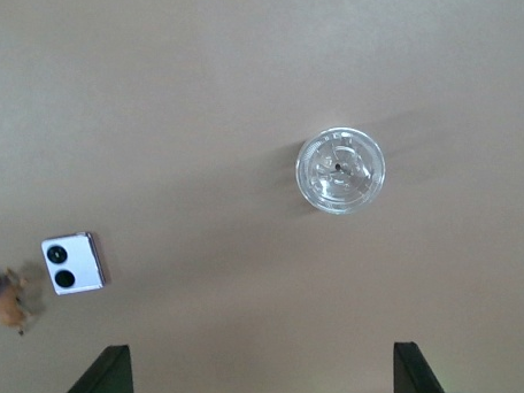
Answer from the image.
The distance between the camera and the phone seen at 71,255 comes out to 66 cm.
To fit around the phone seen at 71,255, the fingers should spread 8 cm.
